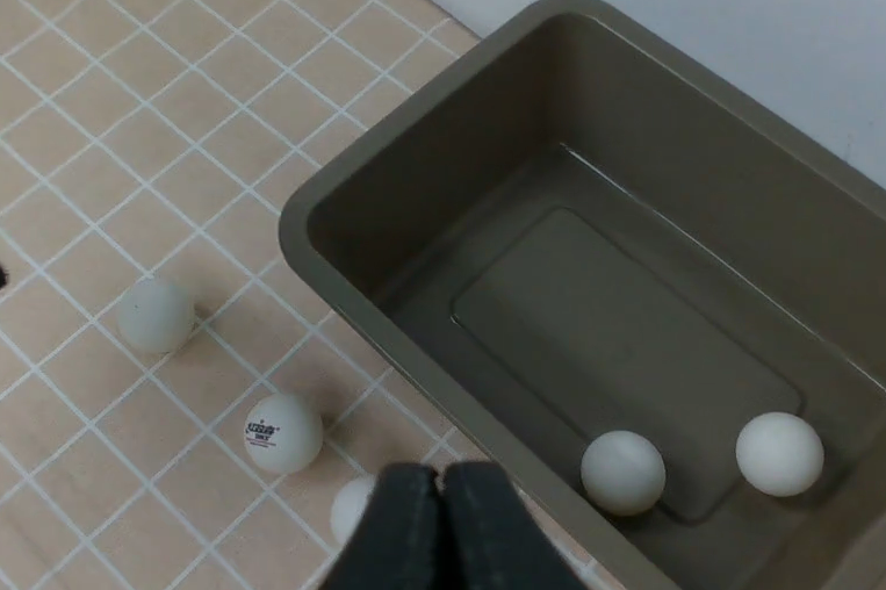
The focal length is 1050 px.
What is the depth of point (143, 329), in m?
0.548
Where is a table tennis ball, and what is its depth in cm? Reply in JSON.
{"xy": [778, 450], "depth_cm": 50.1}
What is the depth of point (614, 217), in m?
0.608
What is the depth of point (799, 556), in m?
0.484
